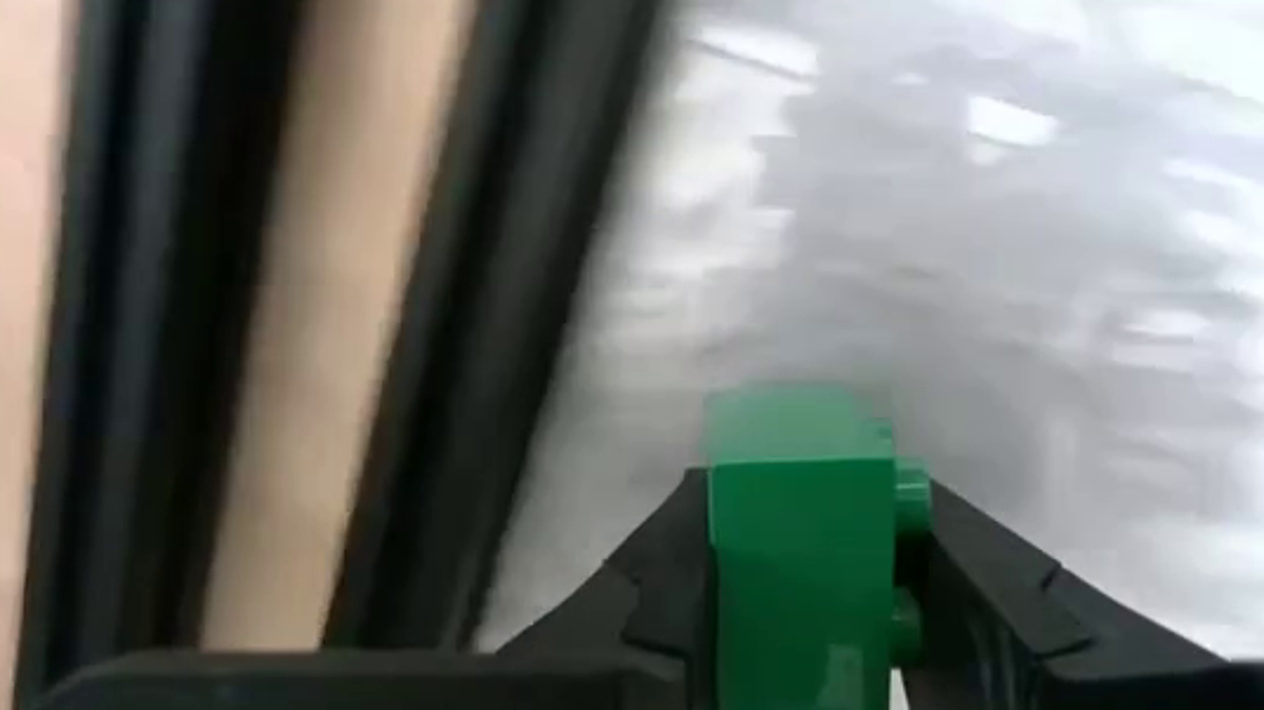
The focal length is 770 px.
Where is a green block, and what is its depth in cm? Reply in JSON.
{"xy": [802, 553], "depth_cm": 8.0}
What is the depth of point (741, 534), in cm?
8.0
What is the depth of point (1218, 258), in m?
0.108
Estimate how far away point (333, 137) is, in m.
0.122
